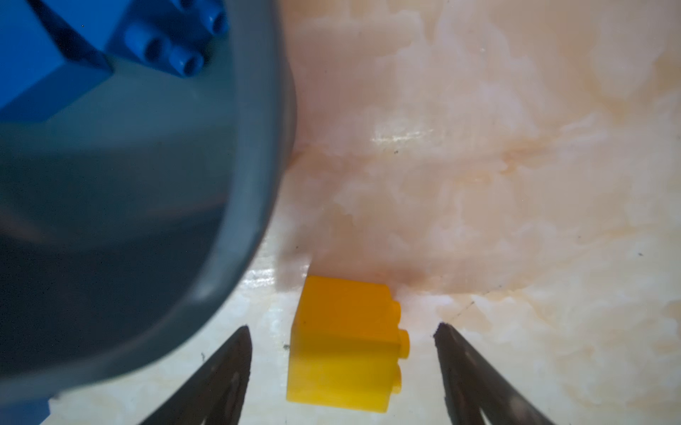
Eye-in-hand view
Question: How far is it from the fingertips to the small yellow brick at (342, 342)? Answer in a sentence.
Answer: From the end effector fingertips to the small yellow brick at (342, 342) it is 0.5 inches.

